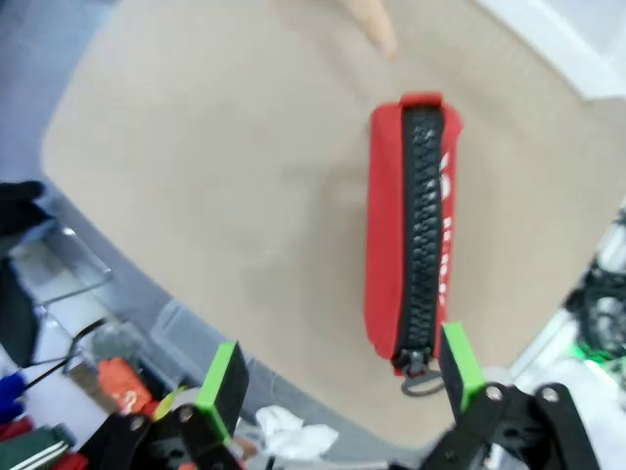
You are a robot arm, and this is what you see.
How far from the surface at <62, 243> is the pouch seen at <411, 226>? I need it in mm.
1731
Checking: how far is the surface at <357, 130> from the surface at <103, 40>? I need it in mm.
315
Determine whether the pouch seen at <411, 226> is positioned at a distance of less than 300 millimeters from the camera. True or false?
True.
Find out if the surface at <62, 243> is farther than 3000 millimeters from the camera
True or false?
False.
